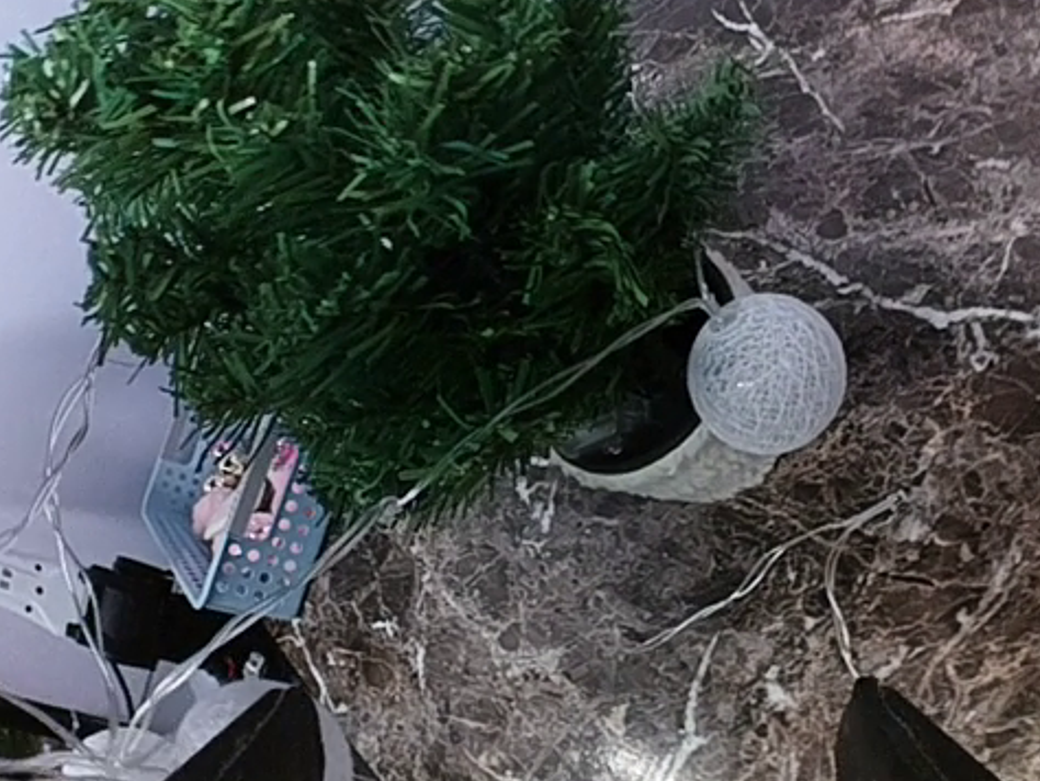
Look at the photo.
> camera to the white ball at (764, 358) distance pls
21.7 cm
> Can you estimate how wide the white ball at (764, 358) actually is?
4.9 cm
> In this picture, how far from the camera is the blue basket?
49.7 cm
